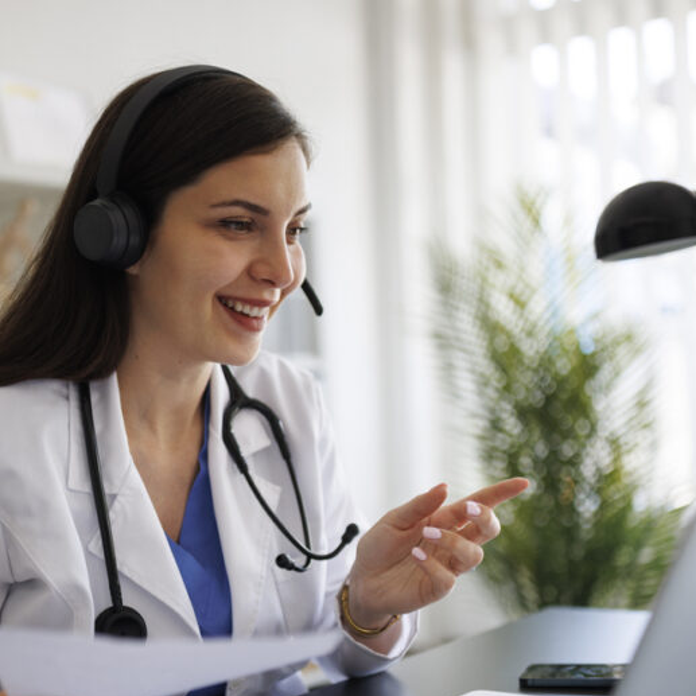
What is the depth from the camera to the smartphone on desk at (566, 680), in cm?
123.2
